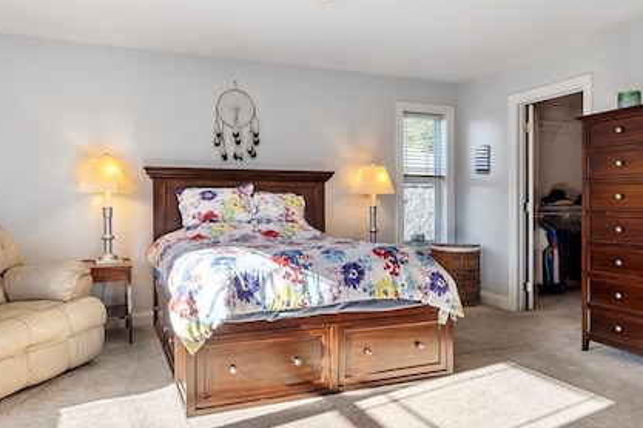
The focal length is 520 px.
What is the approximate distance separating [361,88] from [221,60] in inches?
57.5

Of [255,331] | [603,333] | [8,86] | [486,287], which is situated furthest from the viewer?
[486,287]

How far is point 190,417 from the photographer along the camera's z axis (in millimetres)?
2594

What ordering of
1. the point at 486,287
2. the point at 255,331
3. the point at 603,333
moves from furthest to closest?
the point at 486,287, the point at 603,333, the point at 255,331

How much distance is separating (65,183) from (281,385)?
2714mm

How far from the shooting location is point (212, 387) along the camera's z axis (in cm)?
266

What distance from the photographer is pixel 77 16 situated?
375 centimetres

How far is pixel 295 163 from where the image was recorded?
5.10 metres

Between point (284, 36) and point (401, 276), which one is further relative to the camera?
point (284, 36)

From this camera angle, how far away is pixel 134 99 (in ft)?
14.9

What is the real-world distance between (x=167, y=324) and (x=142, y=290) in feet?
3.78

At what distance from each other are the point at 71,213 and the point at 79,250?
314mm

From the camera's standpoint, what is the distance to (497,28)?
399 cm

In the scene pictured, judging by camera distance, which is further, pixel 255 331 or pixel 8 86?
pixel 8 86

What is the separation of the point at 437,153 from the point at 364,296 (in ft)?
11.0

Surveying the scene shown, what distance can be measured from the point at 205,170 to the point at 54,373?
2.11 meters

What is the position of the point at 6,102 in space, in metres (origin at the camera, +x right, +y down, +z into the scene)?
(-2.49, -0.89, 4.18)

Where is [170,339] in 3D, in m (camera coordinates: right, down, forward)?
(-0.98, 0.82, 3.40)

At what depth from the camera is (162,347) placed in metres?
3.81

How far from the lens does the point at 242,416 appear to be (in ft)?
8.55

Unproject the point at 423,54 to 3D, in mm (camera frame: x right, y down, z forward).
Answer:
(928, -1455, 4702)

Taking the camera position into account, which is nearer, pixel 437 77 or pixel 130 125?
pixel 130 125

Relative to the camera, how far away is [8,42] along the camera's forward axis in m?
4.18
